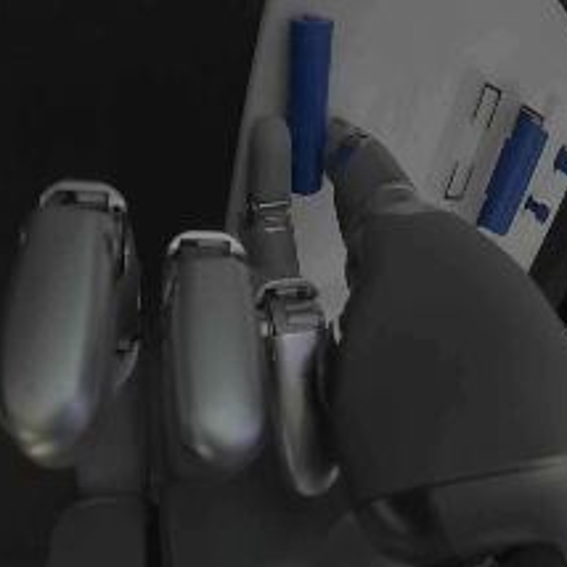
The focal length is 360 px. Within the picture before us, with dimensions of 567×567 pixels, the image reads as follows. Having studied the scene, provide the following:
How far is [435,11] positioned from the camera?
124 millimetres

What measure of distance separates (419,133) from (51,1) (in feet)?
0.512

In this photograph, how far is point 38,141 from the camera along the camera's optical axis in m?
0.093

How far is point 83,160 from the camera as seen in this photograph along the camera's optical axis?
103 millimetres

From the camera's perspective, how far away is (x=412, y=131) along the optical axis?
0.153 m

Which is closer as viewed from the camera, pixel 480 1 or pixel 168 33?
pixel 168 33

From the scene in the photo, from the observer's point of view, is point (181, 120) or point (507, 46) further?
point (507, 46)

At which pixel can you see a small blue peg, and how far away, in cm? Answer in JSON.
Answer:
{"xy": [308, 99], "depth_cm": 11.1}

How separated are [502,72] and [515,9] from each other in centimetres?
3.1

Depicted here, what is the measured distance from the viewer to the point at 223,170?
12.6 cm

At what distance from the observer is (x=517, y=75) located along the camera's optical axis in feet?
0.552

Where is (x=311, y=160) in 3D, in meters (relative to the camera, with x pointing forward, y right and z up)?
(0.126, 0.010, 0.036)

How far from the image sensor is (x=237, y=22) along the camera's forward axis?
0.100 metres

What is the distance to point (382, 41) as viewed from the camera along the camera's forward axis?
121 millimetres

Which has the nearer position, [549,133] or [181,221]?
[181,221]

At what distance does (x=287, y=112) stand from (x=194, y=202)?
43 millimetres

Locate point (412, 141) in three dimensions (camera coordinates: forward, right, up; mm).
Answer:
(157, 61, 55)

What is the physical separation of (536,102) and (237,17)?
0.703 ft
